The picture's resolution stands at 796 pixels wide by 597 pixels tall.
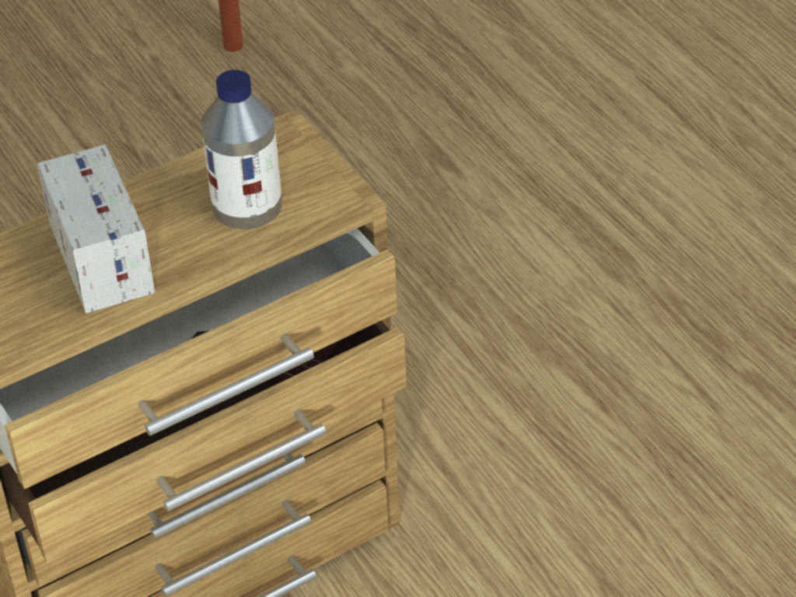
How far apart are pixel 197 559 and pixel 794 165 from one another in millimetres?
1009

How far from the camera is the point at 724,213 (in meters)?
2.483

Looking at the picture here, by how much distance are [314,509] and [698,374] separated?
52.6 centimetres

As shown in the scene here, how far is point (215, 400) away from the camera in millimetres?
1718

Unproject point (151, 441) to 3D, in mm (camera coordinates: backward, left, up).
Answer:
(-1859, 232, -134)

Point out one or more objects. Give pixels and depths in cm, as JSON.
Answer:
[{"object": "bottle", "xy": [241, 155], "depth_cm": 173.2}]

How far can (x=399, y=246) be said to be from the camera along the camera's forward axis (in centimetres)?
245.7

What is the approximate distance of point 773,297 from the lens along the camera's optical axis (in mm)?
2377

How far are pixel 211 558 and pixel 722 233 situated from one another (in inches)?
32.79

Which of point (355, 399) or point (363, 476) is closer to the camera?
point (355, 399)

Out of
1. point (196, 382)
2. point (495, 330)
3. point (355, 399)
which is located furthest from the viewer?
point (495, 330)

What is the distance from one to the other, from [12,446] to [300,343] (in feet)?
0.917

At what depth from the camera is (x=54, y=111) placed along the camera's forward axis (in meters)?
2.659

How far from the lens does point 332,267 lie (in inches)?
74.20

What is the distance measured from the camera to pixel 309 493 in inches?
78.94

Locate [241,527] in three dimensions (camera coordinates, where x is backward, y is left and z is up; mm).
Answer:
(-1976, 157, -229)

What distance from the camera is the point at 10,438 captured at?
1661 millimetres

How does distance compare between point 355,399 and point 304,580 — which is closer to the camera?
point 355,399
